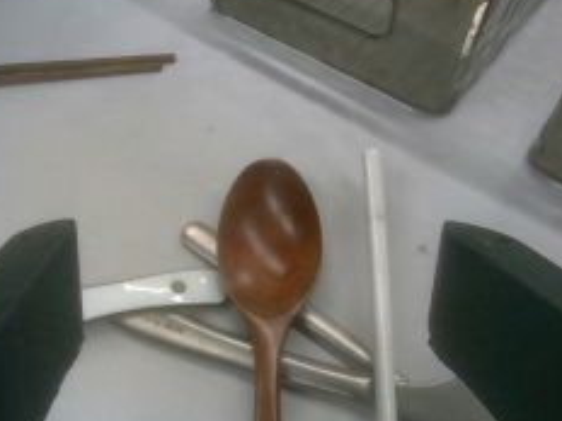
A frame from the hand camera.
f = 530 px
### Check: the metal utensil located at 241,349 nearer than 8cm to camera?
no

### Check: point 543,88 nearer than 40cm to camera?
yes

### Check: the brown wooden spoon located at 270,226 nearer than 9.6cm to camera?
no

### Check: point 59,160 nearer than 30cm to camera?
yes

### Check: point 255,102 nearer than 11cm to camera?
no

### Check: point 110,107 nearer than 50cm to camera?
yes

